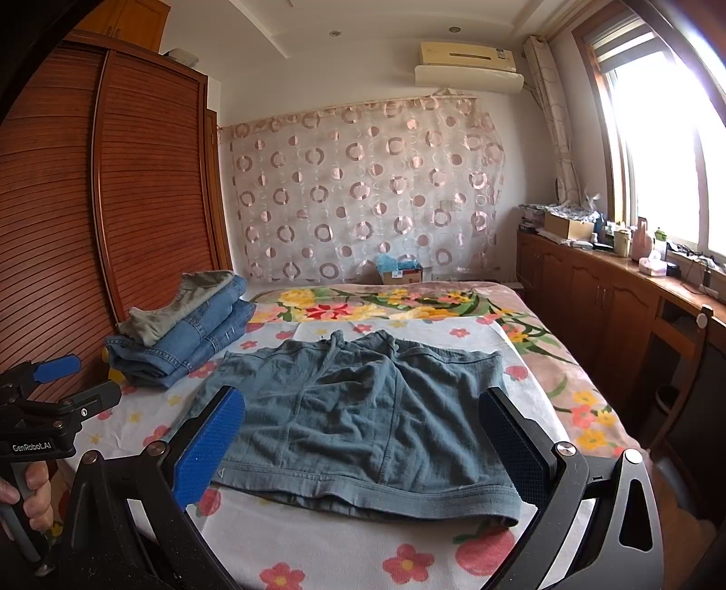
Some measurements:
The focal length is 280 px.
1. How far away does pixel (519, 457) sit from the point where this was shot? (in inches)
~3.0 inches
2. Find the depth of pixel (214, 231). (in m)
~1.372 metres
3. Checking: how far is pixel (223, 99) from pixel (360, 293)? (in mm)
~2355 millimetres
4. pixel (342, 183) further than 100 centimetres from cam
Yep
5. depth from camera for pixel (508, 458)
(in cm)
~8.3 centimetres
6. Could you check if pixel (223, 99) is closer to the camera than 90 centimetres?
Nope
